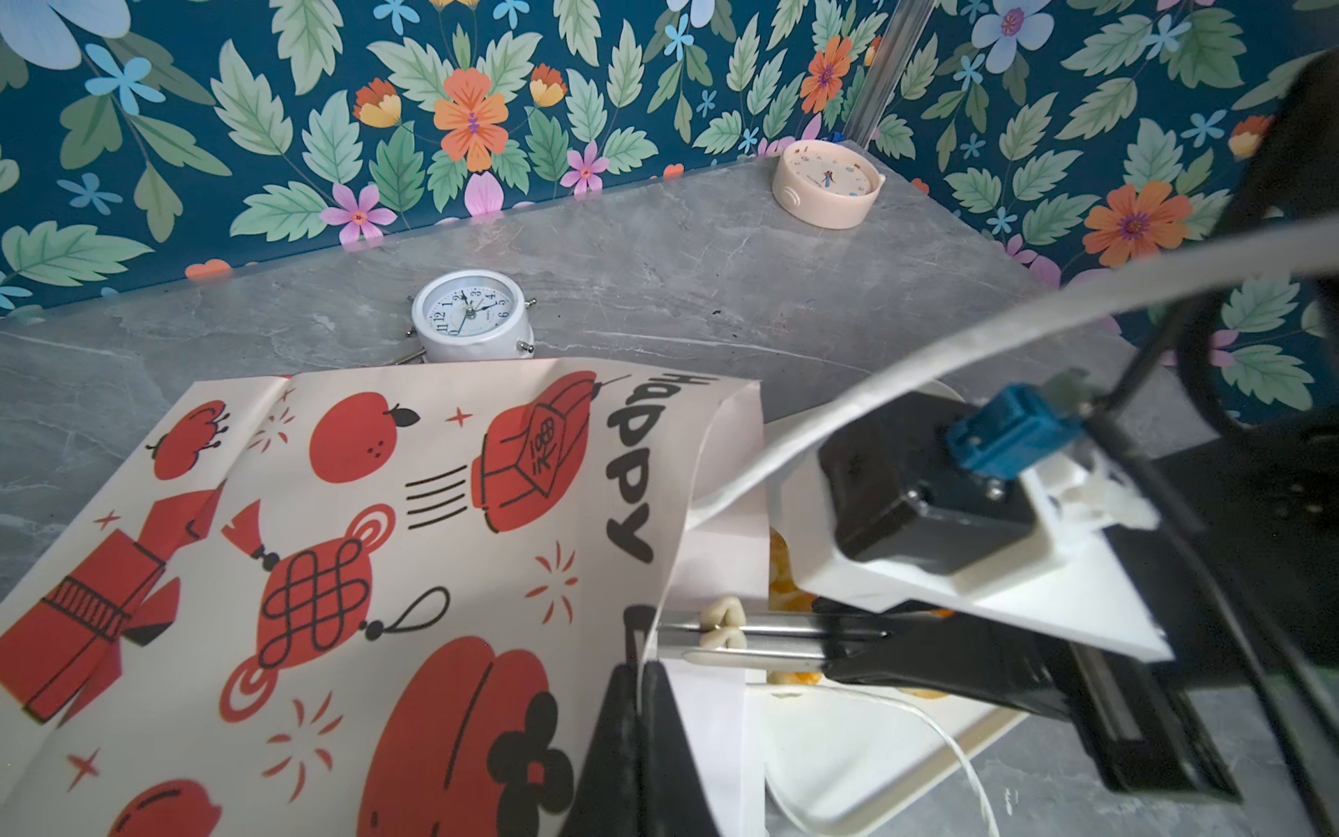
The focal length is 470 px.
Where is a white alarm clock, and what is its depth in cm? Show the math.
Position in the image: (471, 321)
Edges: (412, 317), (526, 312)
Apparent size = √((526 - 412)² + (317 - 312)²) = 114 px
Physical size ≈ 8.0 cm
Distance = focal length · physical size / apparent size = 470 · 8.0 / 114 = 33.0 cm
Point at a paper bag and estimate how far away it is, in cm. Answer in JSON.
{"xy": [314, 637], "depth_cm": 15.7}
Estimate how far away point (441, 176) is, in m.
0.465
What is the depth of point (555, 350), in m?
0.398
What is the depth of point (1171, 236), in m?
0.511
